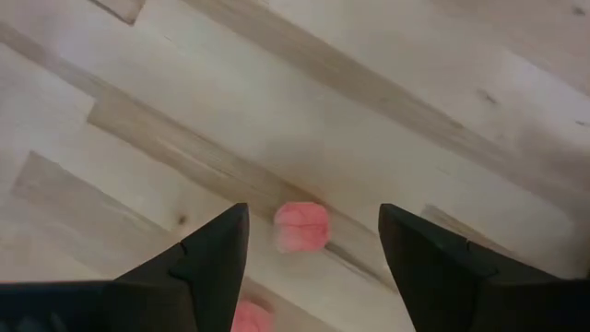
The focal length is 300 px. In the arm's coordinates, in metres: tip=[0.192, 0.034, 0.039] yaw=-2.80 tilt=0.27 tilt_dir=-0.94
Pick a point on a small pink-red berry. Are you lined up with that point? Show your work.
Small pink-red berry: at (301, 226)
Going straight down, the gripper lands at: (321, 189)
Offset right in the image ≈ -0.010 m
Offset up in the image ≈ -0.017 m
Image right, in the arm's axes = (cos(yaw), sin(yaw)) = (cos(-2.80), sin(-2.80)) = (-0.942, -0.335)
Image up, in the arm's axes = (-sin(yaw), cos(yaw)) = (0.335, -0.942)
Move = offset right · image right + offset up · image up = -0.010 · (-0.942, -0.335) + (-0.017) · (0.335, -0.942) = (0.004, 0.019) m
Target = tip + move = (0.192, 0.034) + (0.004, 0.019) = (0.196, 0.053) m
Distance to move = √(0.004² + 0.019²) = 0.019 m
Lined up (within 0.02 m)? 0.019 < 0.02, so yes
